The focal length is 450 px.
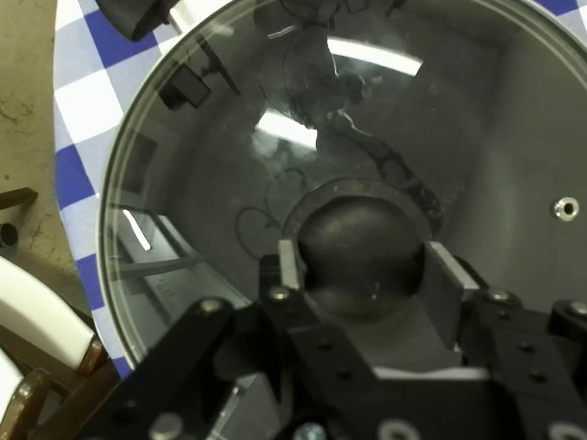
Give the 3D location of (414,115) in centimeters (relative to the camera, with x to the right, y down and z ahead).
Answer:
(5.2, -4.5, 19.5)

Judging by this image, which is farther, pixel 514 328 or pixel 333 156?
pixel 333 156

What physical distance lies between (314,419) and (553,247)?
156mm

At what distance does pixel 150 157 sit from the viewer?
0.211 meters

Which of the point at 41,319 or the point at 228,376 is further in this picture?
the point at 41,319

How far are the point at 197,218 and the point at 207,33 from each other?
84 millimetres

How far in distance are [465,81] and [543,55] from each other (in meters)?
0.030

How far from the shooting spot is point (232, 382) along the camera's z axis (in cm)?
11.9

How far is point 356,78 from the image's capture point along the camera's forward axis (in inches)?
7.63

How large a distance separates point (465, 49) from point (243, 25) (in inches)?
3.68

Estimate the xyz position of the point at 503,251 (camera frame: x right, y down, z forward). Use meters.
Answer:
(0.092, 0.014, 0.200)

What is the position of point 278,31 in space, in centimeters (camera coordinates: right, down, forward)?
(-0.7, -8.1, 19.3)

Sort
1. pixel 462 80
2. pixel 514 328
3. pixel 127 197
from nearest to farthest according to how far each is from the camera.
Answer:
pixel 514 328, pixel 462 80, pixel 127 197

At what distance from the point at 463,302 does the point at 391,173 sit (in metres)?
0.081

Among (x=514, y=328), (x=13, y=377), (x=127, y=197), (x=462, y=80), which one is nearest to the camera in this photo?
(x=514, y=328)

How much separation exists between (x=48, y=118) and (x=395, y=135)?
1.098 m

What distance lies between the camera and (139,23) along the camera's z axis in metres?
0.303

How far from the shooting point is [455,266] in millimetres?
148

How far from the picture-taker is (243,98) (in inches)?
7.96

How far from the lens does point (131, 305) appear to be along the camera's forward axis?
22.3 centimetres

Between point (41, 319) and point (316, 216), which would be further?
point (41, 319)

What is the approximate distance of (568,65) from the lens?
18.4cm

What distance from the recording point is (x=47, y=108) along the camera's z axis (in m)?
1.064
